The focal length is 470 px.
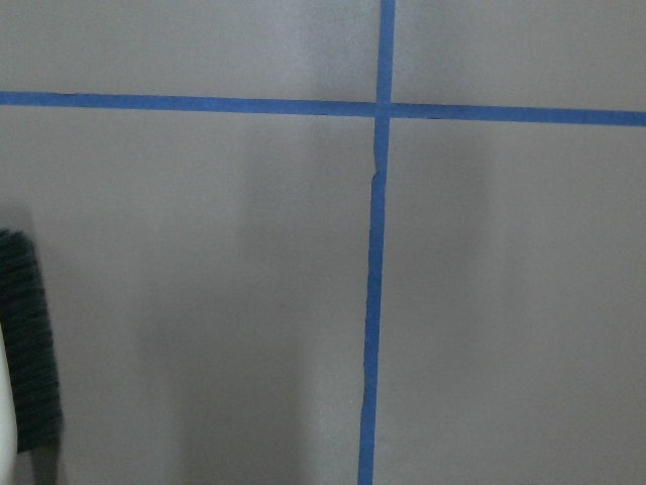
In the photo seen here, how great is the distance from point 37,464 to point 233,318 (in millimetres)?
175

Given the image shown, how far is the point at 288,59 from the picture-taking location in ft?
1.07

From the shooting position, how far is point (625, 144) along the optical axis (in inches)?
12.38

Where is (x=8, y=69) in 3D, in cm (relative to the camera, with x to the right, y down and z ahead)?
(-22.8, -12.4, 33.5)

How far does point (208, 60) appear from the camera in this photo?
32.8cm

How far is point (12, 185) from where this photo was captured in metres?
0.33

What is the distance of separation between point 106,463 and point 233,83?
0.28m

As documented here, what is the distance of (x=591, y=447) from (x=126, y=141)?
38.2cm

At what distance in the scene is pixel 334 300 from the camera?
12.66 inches

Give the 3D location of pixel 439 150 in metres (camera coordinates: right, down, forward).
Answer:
(0.079, -0.062, 0.320)

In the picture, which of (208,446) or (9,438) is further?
(208,446)

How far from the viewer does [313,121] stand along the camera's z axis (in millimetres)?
324

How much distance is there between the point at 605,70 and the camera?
316 millimetres

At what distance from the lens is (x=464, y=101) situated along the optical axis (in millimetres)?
320

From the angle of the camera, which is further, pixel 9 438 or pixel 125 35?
pixel 125 35

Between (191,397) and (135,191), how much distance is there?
0.491ft

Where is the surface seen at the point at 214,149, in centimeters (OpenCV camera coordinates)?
(-7.7, -6.4, 32.7)

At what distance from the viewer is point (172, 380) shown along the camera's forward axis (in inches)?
12.84

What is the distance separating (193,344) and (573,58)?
0.33 meters
